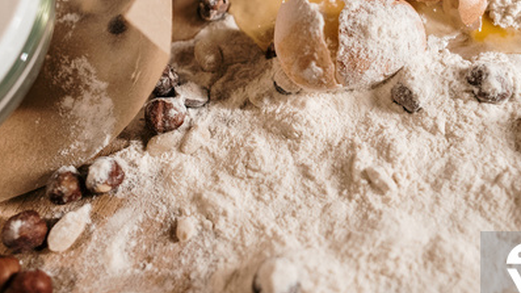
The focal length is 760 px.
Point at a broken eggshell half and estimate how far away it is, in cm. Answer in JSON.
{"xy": [357, 41], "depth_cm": 28.2}
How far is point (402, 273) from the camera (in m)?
0.260
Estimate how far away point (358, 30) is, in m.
0.283
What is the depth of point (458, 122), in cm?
28.2
